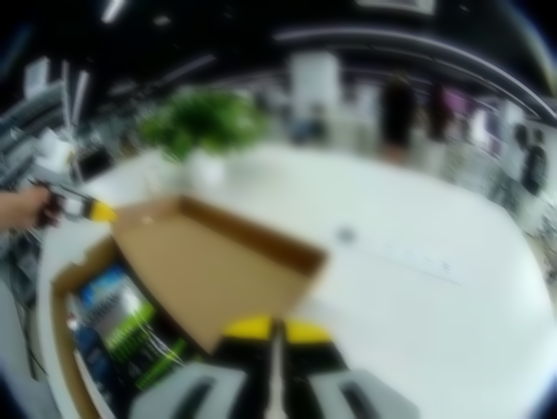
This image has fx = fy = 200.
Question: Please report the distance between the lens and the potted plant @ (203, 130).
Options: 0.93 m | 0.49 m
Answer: 0.49 m

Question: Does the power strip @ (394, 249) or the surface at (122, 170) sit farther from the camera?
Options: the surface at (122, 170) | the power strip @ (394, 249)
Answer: the surface at (122, 170)

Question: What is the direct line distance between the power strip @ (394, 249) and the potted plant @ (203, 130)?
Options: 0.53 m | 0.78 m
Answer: 0.53 m

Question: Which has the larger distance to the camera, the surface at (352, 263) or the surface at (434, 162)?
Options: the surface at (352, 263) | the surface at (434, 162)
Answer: the surface at (434, 162)

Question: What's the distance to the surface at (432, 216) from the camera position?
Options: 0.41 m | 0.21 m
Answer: 0.41 m

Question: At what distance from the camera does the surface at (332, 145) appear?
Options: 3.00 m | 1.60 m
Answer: 3.00 m

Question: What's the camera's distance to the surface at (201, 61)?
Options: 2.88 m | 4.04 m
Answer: 4.04 m

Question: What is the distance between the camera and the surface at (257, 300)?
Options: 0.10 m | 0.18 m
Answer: 0.18 m

